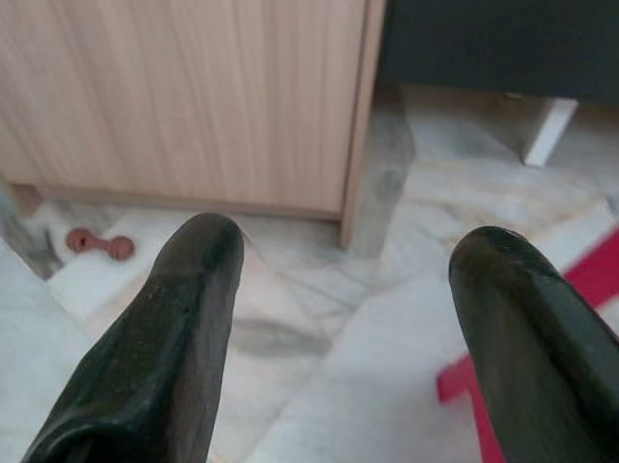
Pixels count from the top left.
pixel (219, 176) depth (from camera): 72 centimetres
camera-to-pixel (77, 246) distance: 79 centimetres
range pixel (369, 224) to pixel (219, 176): 30 centimetres
